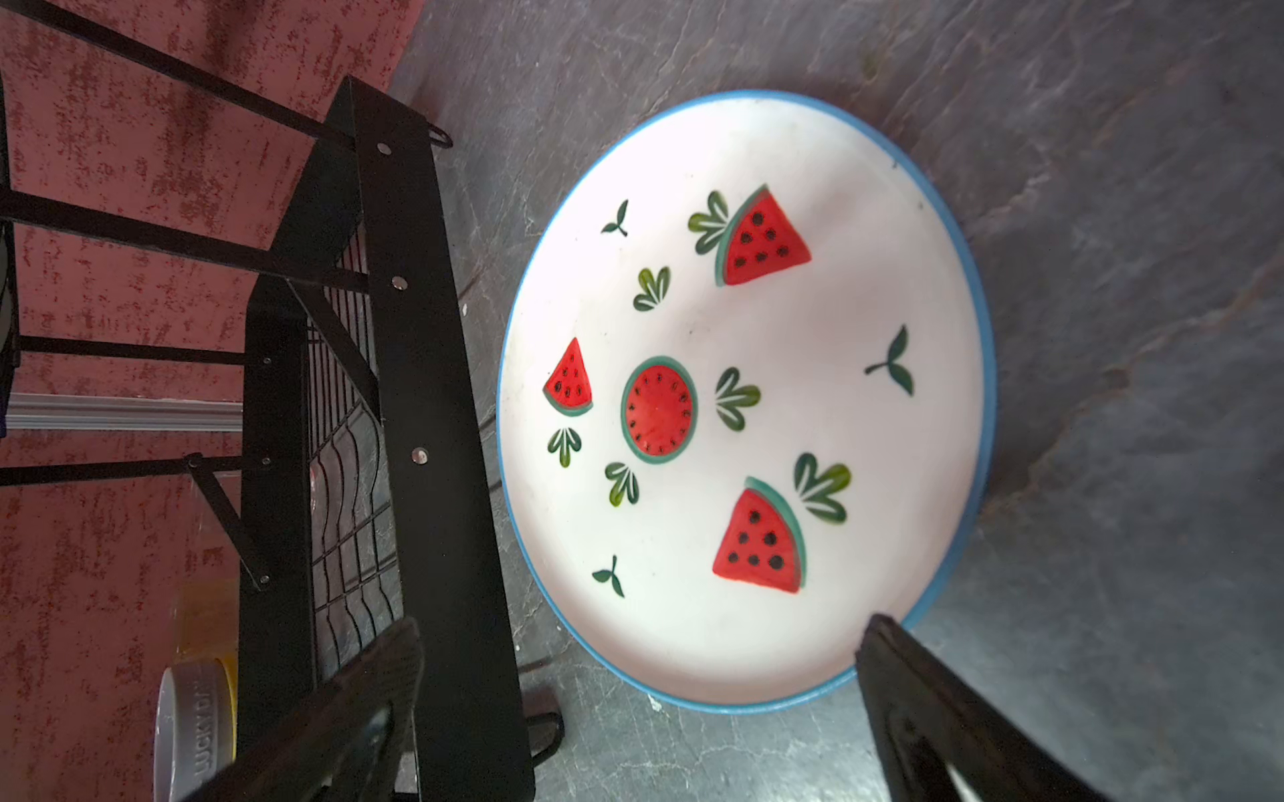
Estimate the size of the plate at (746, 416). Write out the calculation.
Physical span ≈ 19.1 cm
Edges: (713, 710), (779, 93)
Span in the image = √((779 - 713)² + (710 - 93)²) = 621 px
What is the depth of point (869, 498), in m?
0.133
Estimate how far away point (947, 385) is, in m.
0.121
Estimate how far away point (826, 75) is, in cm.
15.9
